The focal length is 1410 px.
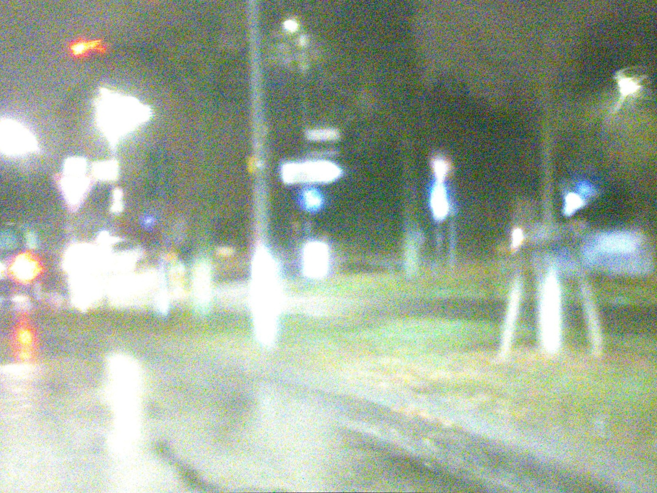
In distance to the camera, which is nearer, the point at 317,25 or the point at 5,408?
the point at 5,408

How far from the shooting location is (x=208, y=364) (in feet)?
55.0

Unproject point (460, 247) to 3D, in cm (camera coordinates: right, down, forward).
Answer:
(439, 4, 4672)

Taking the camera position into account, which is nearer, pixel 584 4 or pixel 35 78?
pixel 584 4

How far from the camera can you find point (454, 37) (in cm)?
1501

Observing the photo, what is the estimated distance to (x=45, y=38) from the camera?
940 inches

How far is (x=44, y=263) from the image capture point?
2740 centimetres

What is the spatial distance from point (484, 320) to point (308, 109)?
17487mm

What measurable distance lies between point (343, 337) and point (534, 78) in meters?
6.20

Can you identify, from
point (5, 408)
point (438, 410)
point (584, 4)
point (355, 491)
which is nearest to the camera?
point (355, 491)

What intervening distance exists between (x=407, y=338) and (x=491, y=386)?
19.8 feet

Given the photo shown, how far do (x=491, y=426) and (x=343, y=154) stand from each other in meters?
26.1

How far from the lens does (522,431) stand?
10.1 metres

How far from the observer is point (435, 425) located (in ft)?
36.0

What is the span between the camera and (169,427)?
11.2 meters

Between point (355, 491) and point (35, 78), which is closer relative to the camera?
point (355, 491)

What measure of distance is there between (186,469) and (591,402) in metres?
4.15

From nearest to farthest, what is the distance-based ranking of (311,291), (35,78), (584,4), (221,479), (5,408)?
(221,479) < (5,408) < (584,4) < (35,78) < (311,291)

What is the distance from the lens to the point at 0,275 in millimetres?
32240

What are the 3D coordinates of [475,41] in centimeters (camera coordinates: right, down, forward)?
(152, -210, 1452)

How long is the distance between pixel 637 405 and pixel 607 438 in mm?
2180

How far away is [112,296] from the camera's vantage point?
90.4ft

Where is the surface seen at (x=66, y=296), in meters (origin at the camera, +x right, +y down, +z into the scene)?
(-5.13, 0.97, 27.48)
